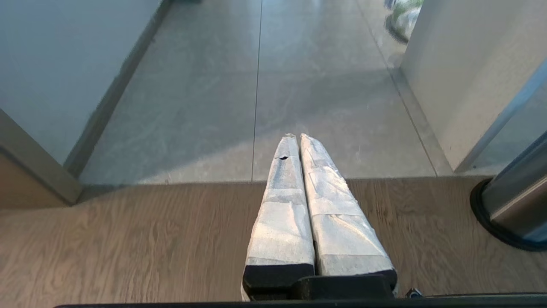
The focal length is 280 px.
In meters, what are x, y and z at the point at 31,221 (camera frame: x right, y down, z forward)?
(-0.730, 0.190, 0.844)

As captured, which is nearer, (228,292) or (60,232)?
(228,292)

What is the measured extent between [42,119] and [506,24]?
128.2 centimetres

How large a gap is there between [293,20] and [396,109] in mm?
893

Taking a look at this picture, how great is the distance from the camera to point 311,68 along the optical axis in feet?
4.304

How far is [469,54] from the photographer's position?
2.664ft

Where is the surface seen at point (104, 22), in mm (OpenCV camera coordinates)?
(-678, -551, 1118)

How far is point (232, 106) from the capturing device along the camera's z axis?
1.155 m

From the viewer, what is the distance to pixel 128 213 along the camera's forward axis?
2.787ft

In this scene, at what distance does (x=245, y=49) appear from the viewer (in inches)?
56.69

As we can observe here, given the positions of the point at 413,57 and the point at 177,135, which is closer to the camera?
the point at 177,135

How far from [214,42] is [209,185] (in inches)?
36.42

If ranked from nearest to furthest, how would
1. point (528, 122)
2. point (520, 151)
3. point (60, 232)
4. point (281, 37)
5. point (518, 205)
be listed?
point (518, 205) → point (60, 232) → point (520, 151) → point (528, 122) → point (281, 37)

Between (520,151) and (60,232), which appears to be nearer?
(60,232)

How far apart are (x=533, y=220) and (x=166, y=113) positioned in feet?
4.012

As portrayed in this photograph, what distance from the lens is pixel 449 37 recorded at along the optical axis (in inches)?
35.65

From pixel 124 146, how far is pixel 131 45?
1.973 ft

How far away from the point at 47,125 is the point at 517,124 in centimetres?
162.7

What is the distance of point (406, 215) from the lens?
0.821m

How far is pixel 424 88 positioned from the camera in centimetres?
107.2

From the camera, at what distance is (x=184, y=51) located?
1.445m

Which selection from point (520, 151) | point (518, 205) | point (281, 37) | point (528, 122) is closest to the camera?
point (518, 205)

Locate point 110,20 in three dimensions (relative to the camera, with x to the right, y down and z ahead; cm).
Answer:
(-67.8, -58.3, 116.6)
